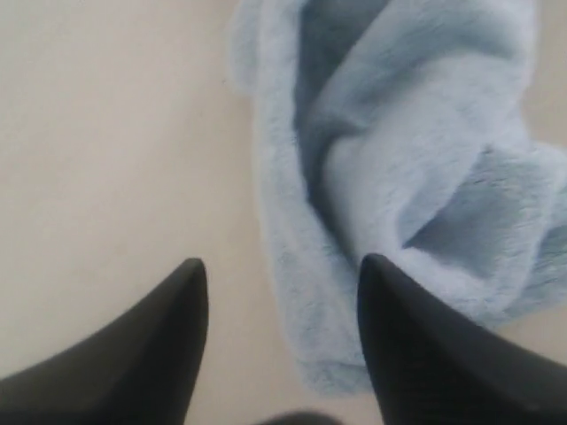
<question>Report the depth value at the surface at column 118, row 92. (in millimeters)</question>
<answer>257</answer>
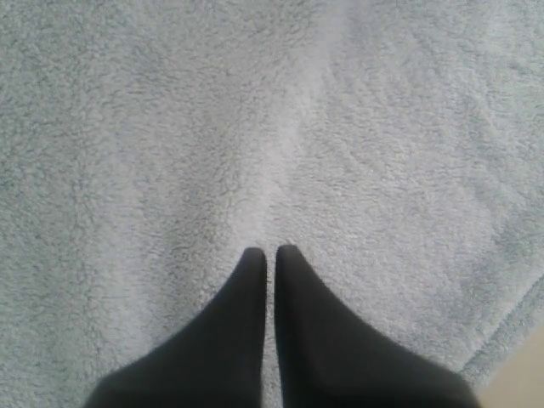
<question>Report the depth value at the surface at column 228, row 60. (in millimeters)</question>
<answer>174</answer>
